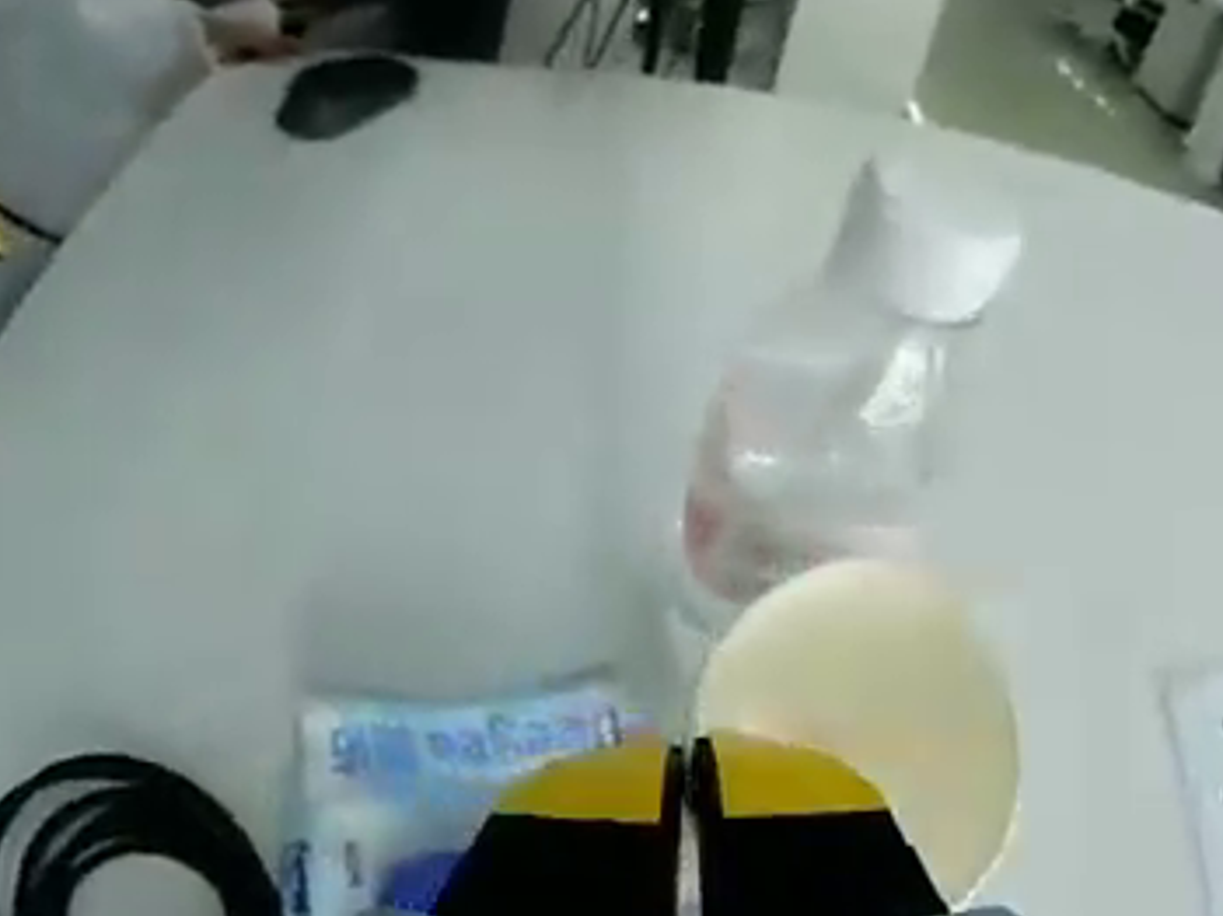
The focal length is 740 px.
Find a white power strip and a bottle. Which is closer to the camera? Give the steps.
White power strip: at (1210, 714), depth ≈ 24.3 cm
Bottle: at (815, 452), depth ≈ 14.6 cm
Depths: 14.6 < 24.3
Closer: bottle
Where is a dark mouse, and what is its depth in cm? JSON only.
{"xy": [333, 96], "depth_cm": 41.0}
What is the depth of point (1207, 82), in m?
2.770
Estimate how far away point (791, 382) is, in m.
0.150
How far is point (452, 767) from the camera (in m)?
0.191
